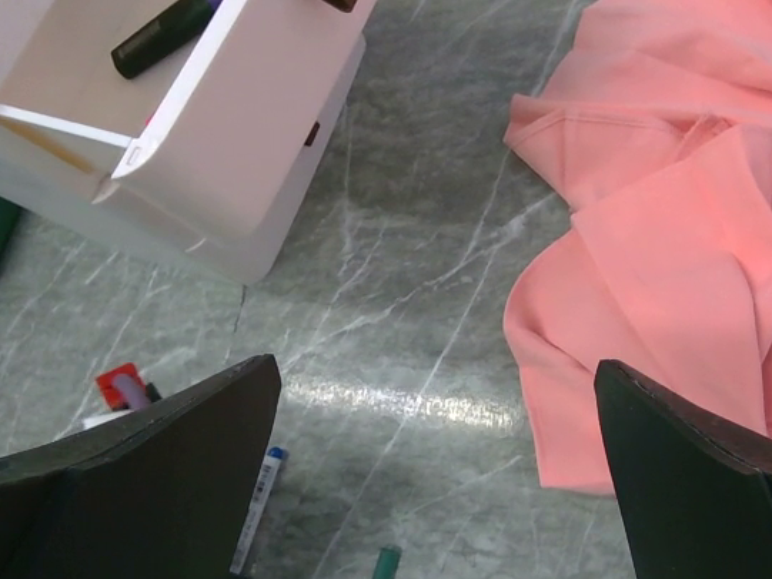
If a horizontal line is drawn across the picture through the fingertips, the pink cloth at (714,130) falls above it.
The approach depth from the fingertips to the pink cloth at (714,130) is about 9.1 in.
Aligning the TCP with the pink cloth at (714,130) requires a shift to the right.
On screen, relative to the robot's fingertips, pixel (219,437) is lower.
